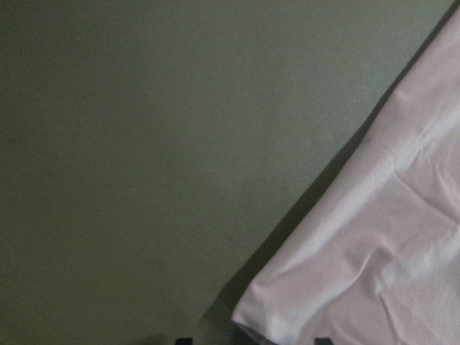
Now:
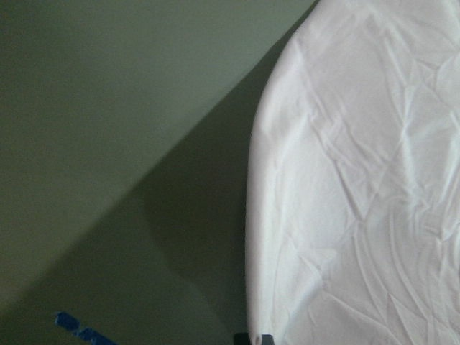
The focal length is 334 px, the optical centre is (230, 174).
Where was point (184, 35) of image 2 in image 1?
out of view
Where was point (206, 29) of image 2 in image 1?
out of view
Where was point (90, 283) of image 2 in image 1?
out of view
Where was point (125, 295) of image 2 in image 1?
out of view
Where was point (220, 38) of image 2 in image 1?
out of view
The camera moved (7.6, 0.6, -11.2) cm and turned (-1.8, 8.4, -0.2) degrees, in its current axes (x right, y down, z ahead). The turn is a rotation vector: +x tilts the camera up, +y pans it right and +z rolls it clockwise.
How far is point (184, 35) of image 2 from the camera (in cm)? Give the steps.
In image 1: out of view, so can't triangulate
Depth: about 30.5 cm
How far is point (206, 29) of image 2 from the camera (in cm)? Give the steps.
In image 1: out of view, so can't triangulate
Depth: about 31.3 cm
